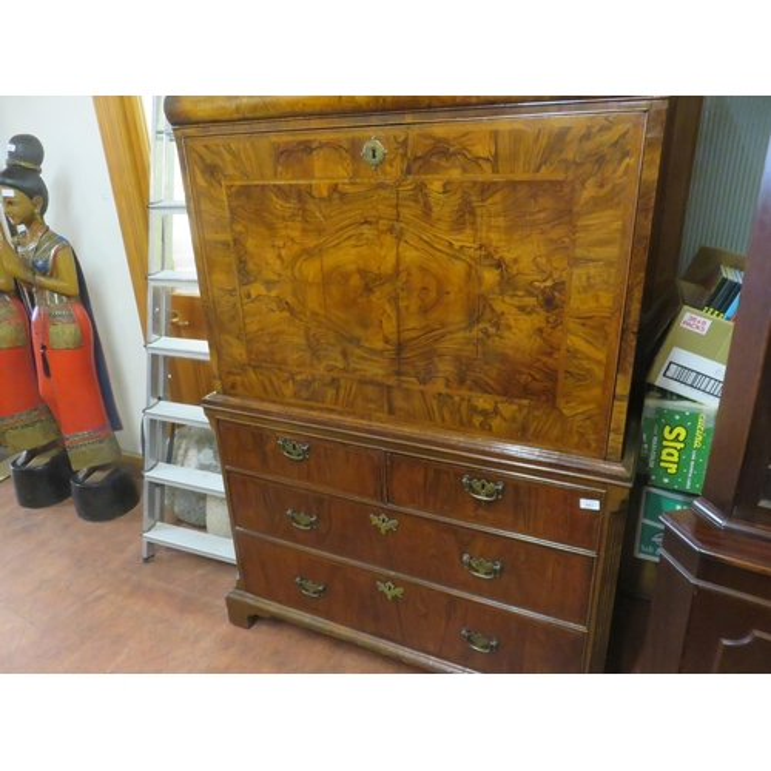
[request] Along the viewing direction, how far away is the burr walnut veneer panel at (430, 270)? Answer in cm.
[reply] 177.7 cm.
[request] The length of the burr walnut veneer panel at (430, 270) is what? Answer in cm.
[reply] 102.0 cm.
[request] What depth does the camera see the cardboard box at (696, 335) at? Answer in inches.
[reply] 70.8 in.
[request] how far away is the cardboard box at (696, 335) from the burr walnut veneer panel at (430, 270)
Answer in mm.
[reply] 653 mm.
